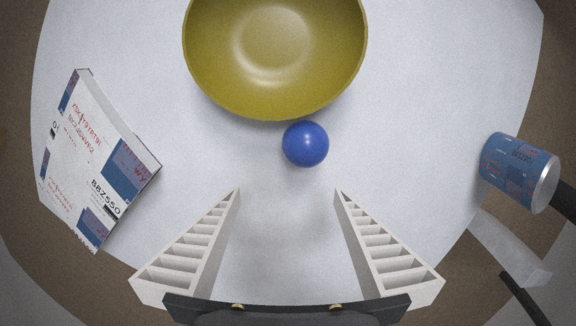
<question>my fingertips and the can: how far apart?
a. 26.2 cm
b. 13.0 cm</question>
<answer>a</answer>
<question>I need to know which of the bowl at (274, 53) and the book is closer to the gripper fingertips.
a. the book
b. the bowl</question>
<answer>b</answer>
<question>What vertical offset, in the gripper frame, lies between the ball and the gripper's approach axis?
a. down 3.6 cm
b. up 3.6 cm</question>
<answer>b</answer>
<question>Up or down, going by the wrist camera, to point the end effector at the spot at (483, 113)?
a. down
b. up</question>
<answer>b</answer>
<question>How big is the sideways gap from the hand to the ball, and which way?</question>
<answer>right 1.4 cm</answer>
